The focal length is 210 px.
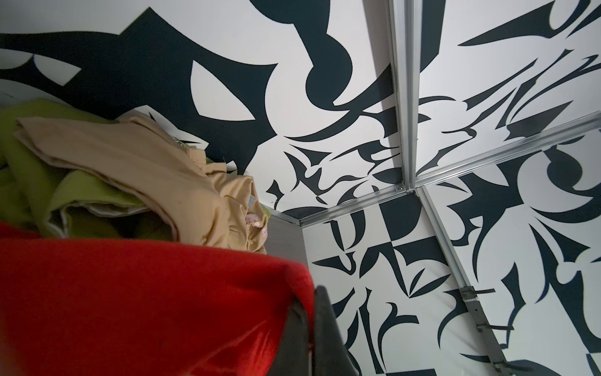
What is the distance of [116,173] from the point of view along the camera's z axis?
7.40 inches

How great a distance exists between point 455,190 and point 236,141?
688 mm

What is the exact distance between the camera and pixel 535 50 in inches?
13.55

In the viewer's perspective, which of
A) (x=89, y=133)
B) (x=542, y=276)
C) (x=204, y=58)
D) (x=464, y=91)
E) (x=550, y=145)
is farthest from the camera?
(x=550, y=145)

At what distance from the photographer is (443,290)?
24.29 inches

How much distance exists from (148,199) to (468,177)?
828mm

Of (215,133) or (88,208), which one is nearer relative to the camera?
(88,208)

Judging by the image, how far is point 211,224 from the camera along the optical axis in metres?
0.241

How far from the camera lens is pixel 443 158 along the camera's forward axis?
63.4 cm

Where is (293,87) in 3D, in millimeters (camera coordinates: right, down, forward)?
(-22, -131, 319)

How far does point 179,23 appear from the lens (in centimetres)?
22.4

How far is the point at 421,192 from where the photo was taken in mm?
703

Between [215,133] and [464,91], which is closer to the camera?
[215,133]

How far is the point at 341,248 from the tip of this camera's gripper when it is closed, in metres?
0.716

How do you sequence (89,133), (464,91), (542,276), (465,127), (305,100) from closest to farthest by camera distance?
(89,133) → (305,100) → (464,91) → (465,127) → (542,276)

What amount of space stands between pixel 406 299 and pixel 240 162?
0.619m

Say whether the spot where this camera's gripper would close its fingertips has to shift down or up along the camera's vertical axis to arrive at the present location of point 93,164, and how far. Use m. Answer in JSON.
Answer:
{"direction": "up", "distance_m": 0.063}

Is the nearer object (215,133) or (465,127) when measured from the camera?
(215,133)

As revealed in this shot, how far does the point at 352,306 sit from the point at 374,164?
452 millimetres

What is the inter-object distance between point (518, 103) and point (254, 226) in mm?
619

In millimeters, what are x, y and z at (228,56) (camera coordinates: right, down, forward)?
(-98, -144, 261)

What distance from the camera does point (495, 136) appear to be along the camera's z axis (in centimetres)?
57.9

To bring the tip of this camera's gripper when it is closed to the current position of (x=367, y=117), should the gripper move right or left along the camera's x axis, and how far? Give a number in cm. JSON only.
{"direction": "right", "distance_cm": 11.9}

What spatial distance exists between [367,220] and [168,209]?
2.228 feet

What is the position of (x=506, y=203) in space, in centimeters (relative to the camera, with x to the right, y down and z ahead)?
(59.0, 6.5, 62.2)

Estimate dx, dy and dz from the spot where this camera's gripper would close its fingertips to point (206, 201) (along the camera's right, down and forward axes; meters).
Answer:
(-0.111, -0.029, 0.138)

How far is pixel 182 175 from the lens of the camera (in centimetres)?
23.5
